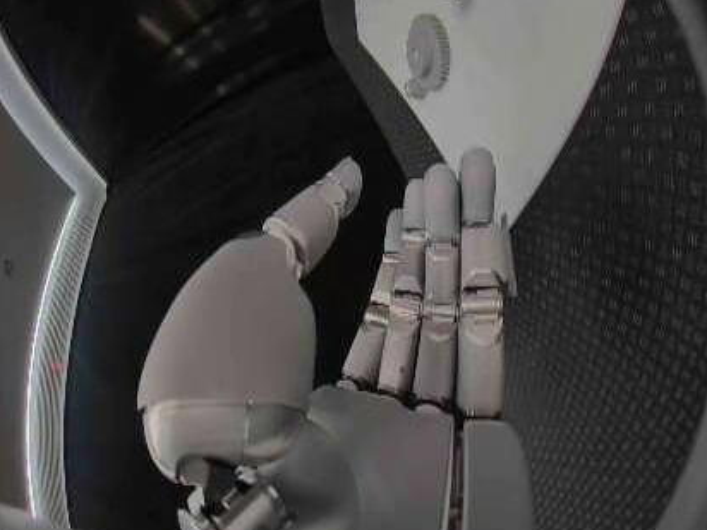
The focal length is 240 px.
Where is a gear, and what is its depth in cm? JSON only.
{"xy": [426, 55], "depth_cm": 17.4}
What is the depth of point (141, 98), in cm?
100.8
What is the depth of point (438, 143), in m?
0.242
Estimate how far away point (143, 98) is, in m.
1.013
